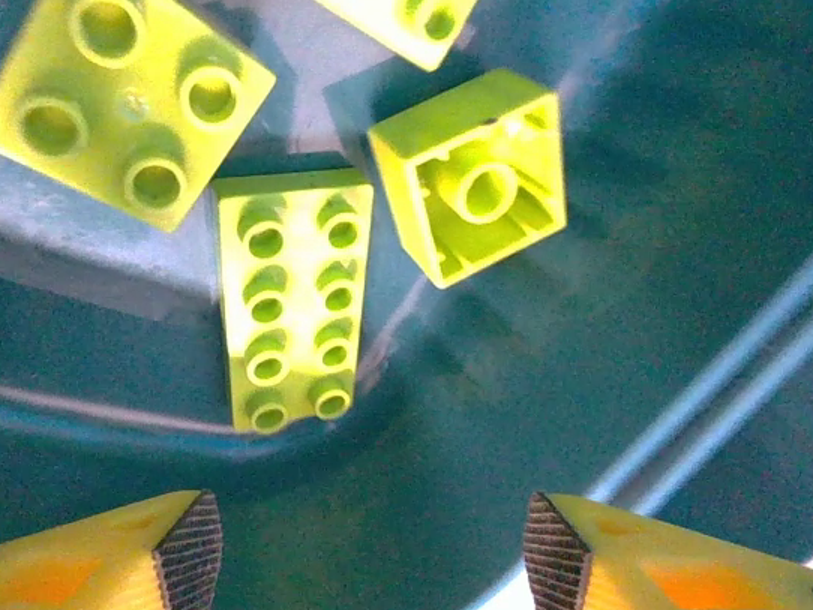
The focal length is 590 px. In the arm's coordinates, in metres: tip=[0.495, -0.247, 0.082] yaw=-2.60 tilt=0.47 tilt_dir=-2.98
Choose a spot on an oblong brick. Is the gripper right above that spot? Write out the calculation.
Oblong brick: pixel (290, 302)
Where the gripper would land: (277, 340)
Gap right in the picture: about 0.004 m
Gap up in the picture: about 0.008 m
Picture right, in the arm's axes = (cos(yaw), sin(yaw)) = (cos(-2.60), sin(-2.60)) = (-0.857, -0.516)
Picture up, in the arm's axes = (-sin(yaw), cos(yaw)) = (0.516, -0.857)
Move = gap right * picture right + gap up * picture up = 0.004 * (-0.857, -0.516) + 0.008 * (0.516, -0.857) = (0.001, -0.009) m
New position = tip + move = (0.495, -0.247) + (0.001, -0.009) = (0.496, -0.256) m
Length of the move = sqrt(0.001^2 + (-0.009)^2) = 0.009 m
Lined up (within 0.02 m)? 0.009 < 0.02, so yes
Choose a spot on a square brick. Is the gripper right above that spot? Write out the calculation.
Square brick: pixel (122, 87)
Where the gripper would land: (277, 340)
Gap right in the picture: about -0.019 m
Gap up in the picture: about 0.059 m
Picture right, in the arm's axes = (cos(yaw), sin(yaw)) = (cos(-2.60), sin(-2.60)) = (-0.857, -0.516)
Picture up, in the arm's axes = (-sin(yaw), cos(yaw)) = (0.516, -0.857)
Move = gap right * picture right + gap up * picture up = -0.019 * (-0.857, -0.516) + 0.059 * (0.516, -0.857) = (0.047, -0.041) m
New position = tip + move = (0.495, -0.247) + (0.047, -0.041) = (0.542, -0.288) m
Length of the move = sqrt(0.047^2 + (-0.041)^2) = 0.062 m
Lined up (within 0.02 m)? 0.062 >= 0.02, so no
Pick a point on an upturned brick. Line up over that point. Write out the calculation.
Upturned brick: pixel (477, 197)
Where the gripper would land: (277, 340)
Gap right in the picture: about 0.043 m
Gap up in the picture: about 0.029 m
Picture right, in the arm's axes = (cos(yaw), sin(yaw)) = (cos(-2.60), sin(-2.60)) = (-0.857, -0.516)
Picture up, in the arm's axes = (-sin(yaw), cos(yaw)) = (0.516, -0.857)
Move = gap right * picture right + gap up * picture up = 0.043 * (-0.857, -0.516) + 0.029 * (0.516, -0.857) = (-0.022, -0.047) m
New position = tip + move = (0.495, -0.247) + (-0.022, -0.047) = (0.473, -0.294) m
Length of the move = sqrt((-0.022)^2 + (-0.047)^2) = 0.052 m
Lined up to begin with (within 0.02 m)? 0.052 >= 0.02, so no
